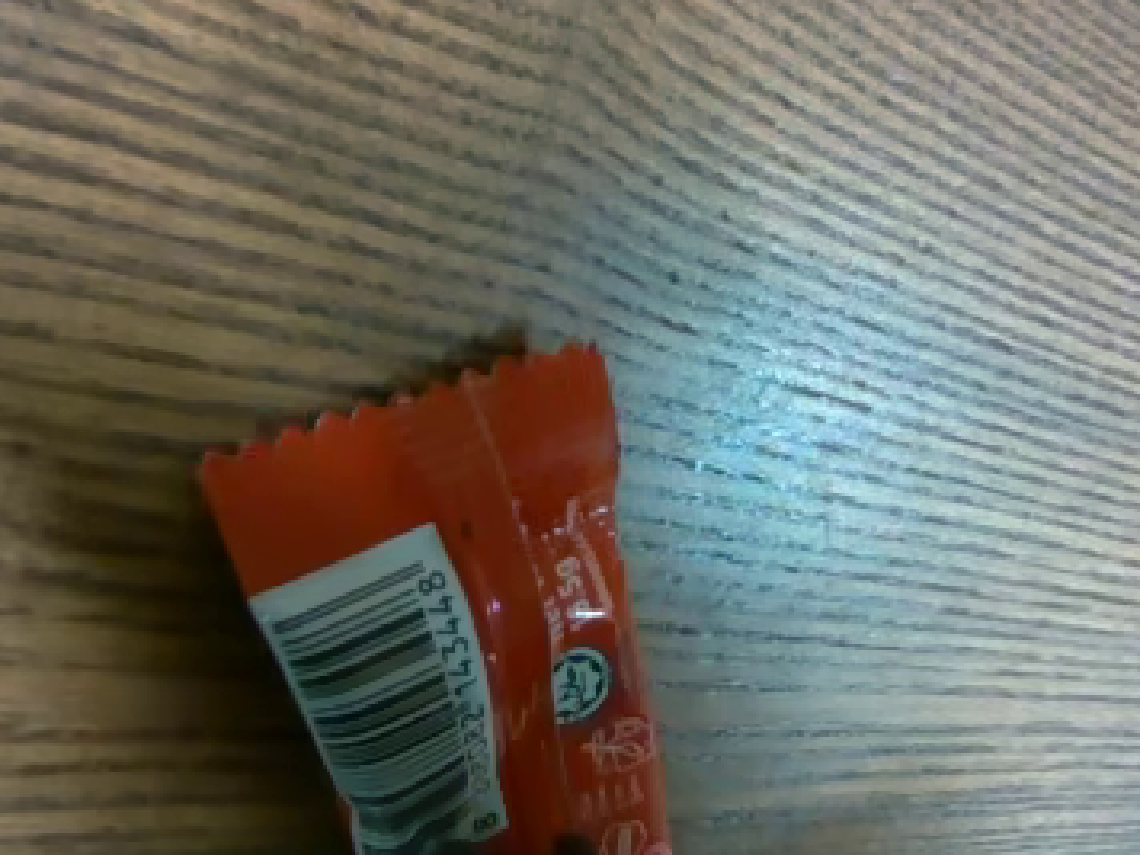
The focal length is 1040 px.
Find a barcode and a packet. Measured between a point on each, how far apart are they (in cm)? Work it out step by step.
Barcode: pixel (366, 622), depth ≈ 8.4 cm
Packet: pixel (417, 517), depth ≈ 8.5 cm
Offset in the image plane ≈ 0.9 cm
Depth offset = 8.5 - 8.4 = 0.1 cm
Distance = √(offset in the image plane² + depth offset²) = √(0.9² + 0.1²) = 0.9 cm
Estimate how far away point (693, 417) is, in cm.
10.2
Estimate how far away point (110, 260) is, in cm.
7.1
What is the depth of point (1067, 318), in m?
0.128
